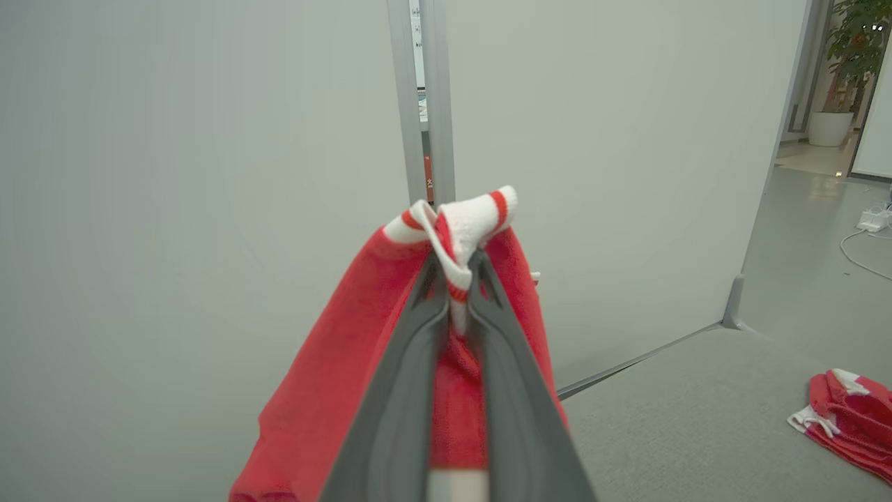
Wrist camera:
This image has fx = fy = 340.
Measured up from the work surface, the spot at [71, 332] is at 15.4cm.
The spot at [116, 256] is 25.4cm above the work surface.
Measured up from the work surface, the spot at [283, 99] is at 44.0cm.
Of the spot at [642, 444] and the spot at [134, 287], the spot at [134, 287] is higher.
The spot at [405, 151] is 36.7cm above the work surface.
